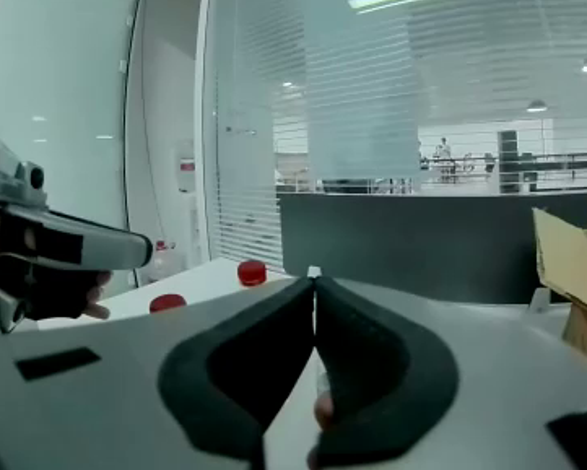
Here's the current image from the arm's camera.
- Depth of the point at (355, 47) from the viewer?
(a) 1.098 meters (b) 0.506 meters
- (b) 0.506 meters
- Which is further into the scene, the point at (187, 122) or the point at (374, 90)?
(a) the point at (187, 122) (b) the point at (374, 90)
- (a) the point at (187, 122)
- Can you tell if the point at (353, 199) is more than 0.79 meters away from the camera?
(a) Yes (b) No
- (b) No
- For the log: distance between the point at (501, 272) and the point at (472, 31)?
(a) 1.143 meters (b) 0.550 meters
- (b) 0.550 meters
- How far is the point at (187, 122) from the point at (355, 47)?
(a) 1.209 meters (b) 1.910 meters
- (b) 1.910 meters
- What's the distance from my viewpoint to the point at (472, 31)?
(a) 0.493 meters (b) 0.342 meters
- (b) 0.342 meters
